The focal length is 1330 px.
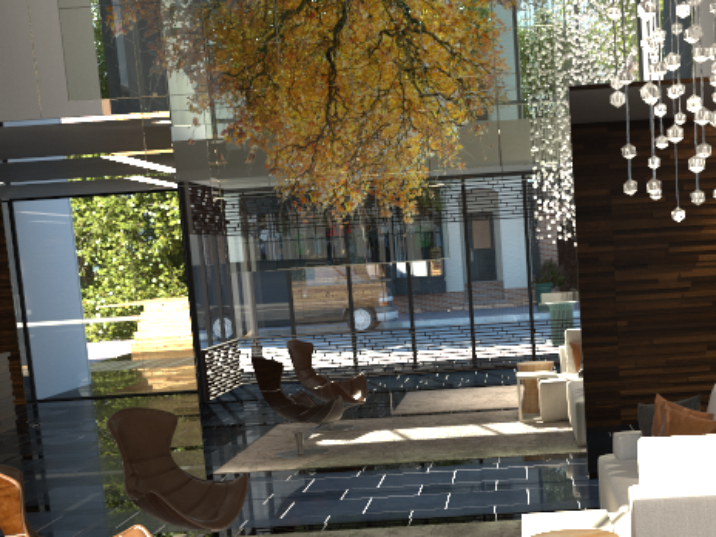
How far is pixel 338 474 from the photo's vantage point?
9.74 metres

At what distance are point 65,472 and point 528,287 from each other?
15.7ft

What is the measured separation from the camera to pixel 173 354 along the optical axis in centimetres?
1921

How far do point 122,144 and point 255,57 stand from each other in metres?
3.56

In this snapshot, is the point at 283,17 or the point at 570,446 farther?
the point at 570,446

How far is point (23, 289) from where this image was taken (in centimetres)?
1942

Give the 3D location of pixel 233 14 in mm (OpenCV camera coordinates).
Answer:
(-753, -1553, 8849)

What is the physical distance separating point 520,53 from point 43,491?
532cm

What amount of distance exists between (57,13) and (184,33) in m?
1.45

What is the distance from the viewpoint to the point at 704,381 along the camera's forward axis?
1229 cm

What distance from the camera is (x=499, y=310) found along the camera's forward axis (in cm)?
960

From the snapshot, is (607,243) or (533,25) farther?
(607,243)

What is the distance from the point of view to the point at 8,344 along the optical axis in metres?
19.1

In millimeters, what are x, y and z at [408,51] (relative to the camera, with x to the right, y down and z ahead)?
(333, -1339, 8728)

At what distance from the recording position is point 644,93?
3.26 metres

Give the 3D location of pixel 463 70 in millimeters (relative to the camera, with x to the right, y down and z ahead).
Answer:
(681, -1228, 8684)

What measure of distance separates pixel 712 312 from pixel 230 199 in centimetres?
540

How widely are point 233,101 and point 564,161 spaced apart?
2129 millimetres

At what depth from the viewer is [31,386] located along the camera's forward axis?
19.4m

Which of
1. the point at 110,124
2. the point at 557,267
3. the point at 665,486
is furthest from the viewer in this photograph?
the point at 110,124

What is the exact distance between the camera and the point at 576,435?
954 cm

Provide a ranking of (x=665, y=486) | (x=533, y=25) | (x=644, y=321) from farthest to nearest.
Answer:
1. (x=644, y=321)
2. (x=533, y=25)
3. (x=665, y=486)

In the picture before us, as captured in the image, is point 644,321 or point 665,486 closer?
point 665,486
